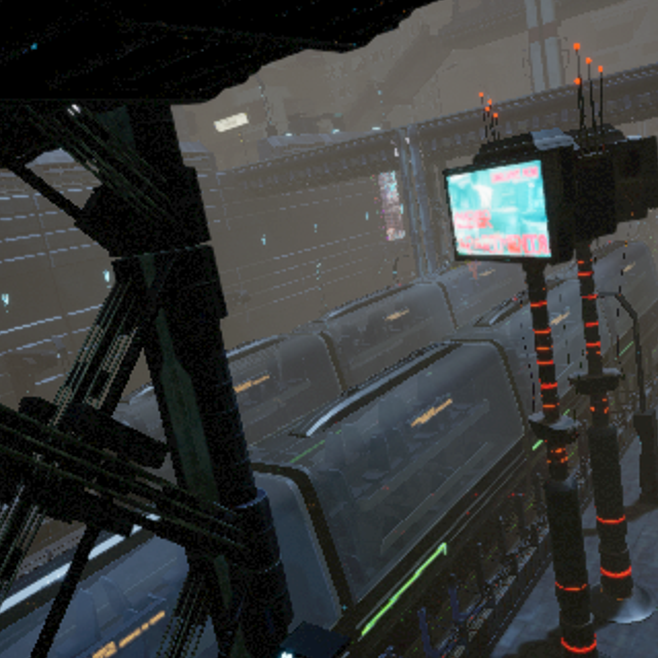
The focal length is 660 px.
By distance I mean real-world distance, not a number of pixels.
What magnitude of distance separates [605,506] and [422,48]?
54.3m

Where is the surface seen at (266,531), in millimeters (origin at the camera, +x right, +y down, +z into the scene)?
(-567, 1863, 6043)

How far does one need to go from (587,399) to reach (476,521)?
8552mm

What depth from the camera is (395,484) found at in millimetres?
13363

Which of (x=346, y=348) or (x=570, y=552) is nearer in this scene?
(x=570, y=552)

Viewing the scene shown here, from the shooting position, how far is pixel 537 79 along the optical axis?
51976 millimetres

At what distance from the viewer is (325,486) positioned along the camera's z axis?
1427 centimetres

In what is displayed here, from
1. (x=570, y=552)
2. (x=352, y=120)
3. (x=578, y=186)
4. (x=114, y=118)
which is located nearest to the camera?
(x=114, y=118)

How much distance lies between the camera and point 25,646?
55.0ft

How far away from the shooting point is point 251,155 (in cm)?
7561

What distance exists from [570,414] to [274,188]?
26.0 metres

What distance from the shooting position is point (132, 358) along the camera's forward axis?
5182 mm

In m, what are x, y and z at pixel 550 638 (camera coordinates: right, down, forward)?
(4.44, 6.19, 12.95)

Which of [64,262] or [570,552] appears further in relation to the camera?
[64,262]

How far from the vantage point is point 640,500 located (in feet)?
56.0

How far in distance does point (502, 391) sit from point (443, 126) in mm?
19201

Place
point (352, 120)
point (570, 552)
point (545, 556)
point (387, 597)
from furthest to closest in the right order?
point (352, 120) → point (545, 556) → point (387, 597) → point (570, 552)

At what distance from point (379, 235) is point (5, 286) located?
31001 mm

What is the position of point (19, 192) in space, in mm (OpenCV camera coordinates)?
(-15198, -6726, 32992)

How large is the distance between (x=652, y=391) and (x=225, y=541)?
21.2 m

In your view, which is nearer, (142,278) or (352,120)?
(142,278)

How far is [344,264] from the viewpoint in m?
51.5

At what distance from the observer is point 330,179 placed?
39.0 m
